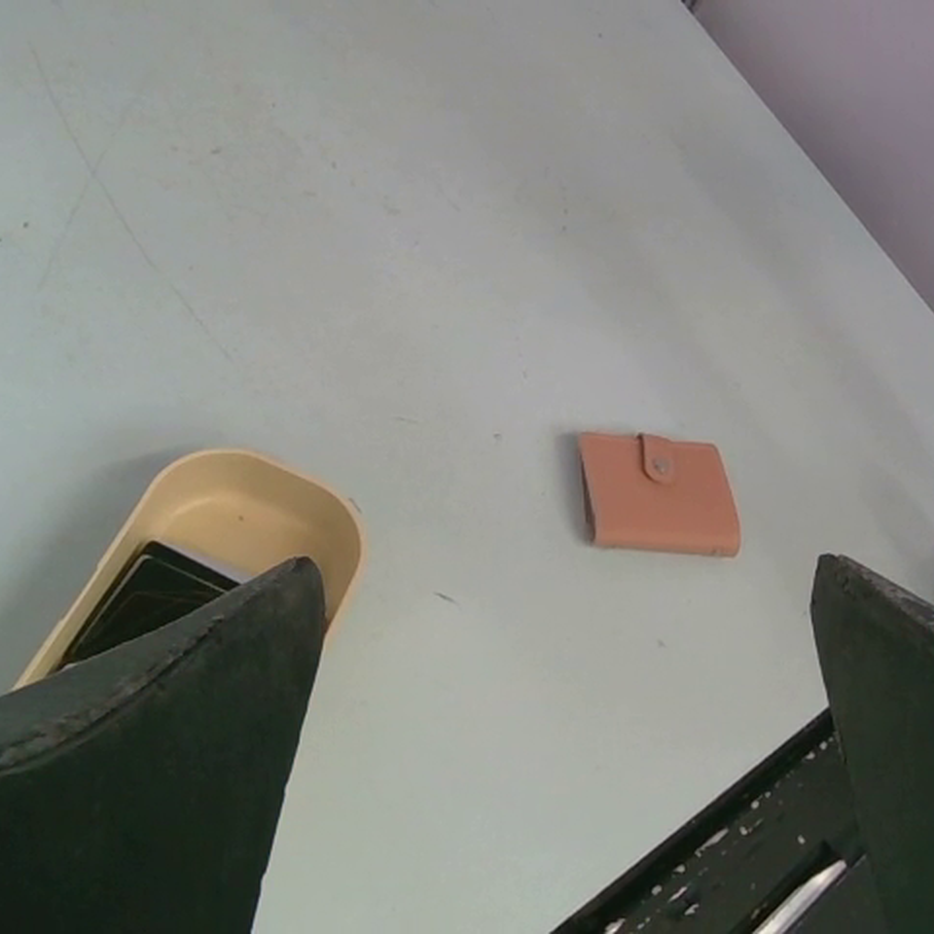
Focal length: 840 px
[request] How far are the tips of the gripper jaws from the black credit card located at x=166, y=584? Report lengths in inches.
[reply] That's about 11.6 in.
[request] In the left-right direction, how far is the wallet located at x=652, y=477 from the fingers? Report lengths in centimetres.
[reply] It's 5.2 cm to the right.
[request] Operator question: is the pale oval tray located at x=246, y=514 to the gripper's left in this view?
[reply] yes
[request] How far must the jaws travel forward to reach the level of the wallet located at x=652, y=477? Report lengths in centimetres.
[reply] Estimated 25.5 cm.
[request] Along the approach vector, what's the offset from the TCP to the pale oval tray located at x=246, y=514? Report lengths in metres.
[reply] Close to 0.169 m.
